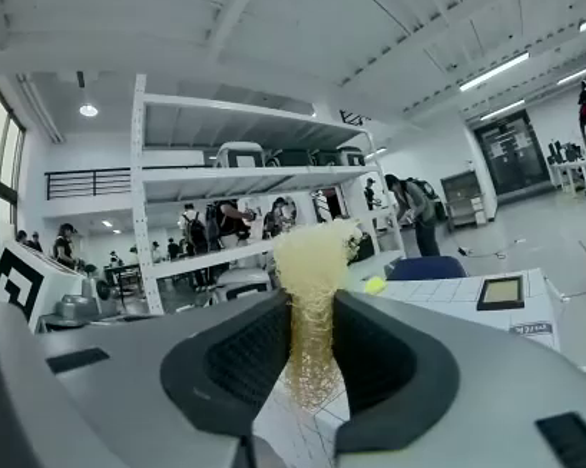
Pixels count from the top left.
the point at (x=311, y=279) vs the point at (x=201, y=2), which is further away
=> The point at (x=201, y=2)
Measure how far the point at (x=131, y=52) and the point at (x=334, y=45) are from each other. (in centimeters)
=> 214cm
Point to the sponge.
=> (x=311, y=275)
